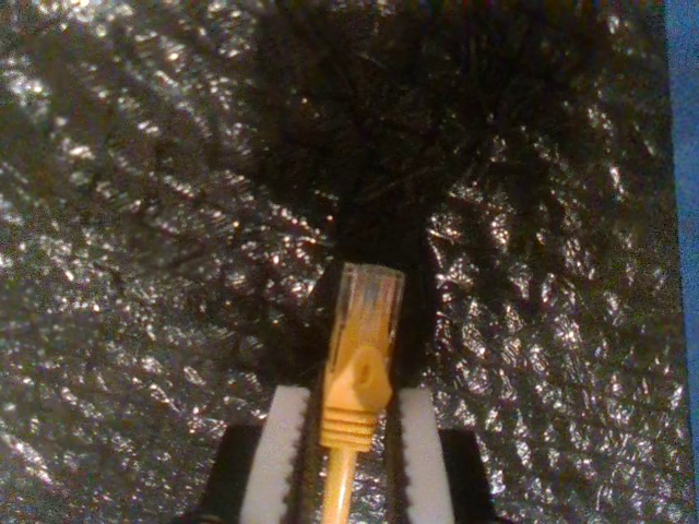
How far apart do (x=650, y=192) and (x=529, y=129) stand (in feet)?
0.10

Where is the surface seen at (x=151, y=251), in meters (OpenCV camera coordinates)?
(-0.040, -0.002, 0.131)

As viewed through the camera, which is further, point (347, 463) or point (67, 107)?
point (347, 463)

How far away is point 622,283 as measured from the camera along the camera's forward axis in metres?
0.15

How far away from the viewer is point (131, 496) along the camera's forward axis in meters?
0.16

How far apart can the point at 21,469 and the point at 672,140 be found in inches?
6.25

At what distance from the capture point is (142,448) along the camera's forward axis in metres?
0.15

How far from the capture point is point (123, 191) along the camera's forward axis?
0.408ft

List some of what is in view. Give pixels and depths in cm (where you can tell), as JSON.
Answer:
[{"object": "cable", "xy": [355, 378]}, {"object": "black bubble mat", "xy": [131, 273], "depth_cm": 13.3}]

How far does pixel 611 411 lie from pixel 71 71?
0.14 meters

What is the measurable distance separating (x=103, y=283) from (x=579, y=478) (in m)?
0.13

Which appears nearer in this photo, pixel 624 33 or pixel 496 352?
pixel 624 33

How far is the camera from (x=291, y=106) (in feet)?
0.40

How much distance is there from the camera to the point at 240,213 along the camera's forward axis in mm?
129

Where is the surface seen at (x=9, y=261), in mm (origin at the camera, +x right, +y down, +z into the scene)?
(-67, 0, 128)

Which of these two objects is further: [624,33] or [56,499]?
[56,499]

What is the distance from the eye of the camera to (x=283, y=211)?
0.427 ft

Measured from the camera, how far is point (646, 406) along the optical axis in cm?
16.8
